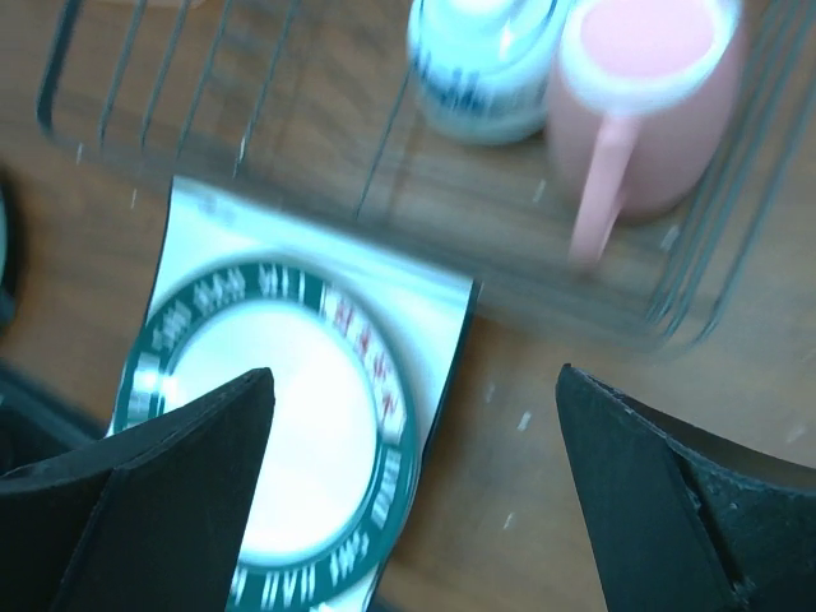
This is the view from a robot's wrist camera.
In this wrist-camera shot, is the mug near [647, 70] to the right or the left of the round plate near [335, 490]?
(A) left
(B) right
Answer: B
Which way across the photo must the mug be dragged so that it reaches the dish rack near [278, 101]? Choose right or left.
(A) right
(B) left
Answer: B
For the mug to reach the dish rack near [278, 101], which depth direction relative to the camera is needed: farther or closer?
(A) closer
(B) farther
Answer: B
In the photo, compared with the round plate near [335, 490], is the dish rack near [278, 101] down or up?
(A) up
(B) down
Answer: A
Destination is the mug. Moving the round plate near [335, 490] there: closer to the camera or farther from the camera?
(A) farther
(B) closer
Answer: B
